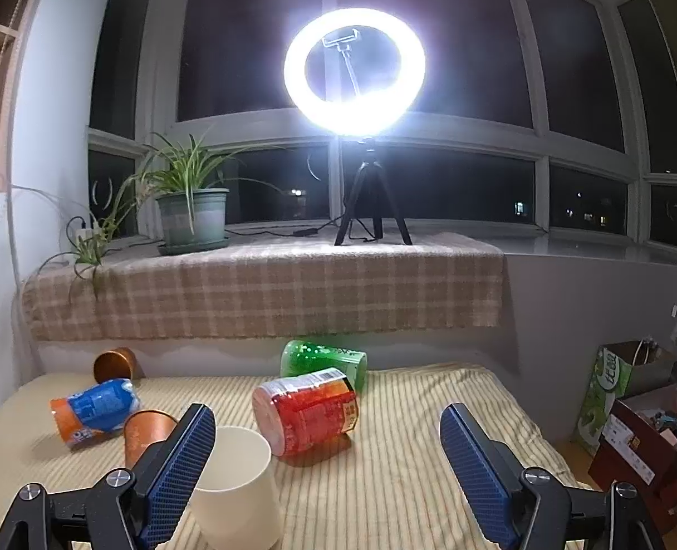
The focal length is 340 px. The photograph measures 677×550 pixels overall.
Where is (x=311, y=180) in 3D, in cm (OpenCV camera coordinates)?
(-9.9, -35.8, 125.1)

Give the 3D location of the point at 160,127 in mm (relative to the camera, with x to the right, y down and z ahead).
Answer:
(-677, -593, 1116)

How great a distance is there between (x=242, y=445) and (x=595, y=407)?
2.404 feet

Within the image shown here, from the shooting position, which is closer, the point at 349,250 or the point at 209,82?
the point at 349,250

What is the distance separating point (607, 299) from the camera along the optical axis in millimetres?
550

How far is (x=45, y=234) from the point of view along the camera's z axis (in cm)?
56.7

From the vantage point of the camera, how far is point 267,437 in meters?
0.34

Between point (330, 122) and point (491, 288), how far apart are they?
0.40 m

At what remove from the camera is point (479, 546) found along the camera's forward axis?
0.19m

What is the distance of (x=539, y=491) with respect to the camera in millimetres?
60

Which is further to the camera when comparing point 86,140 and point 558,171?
point 558,171

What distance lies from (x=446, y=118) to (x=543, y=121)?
468 millimetres

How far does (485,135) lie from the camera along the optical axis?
1.23 m

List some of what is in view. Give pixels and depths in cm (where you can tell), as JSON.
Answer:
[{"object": "red-labelled cup", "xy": [309, 409], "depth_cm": 31.7}, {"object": "green cup", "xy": [329, 361]}, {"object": "cream paper cup", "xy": [237, 493], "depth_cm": 17.9}]

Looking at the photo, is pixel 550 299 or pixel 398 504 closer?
pixel 398 504

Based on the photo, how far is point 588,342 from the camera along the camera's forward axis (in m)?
0.57

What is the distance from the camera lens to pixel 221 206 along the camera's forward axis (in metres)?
0.63

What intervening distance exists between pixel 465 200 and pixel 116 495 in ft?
4.64
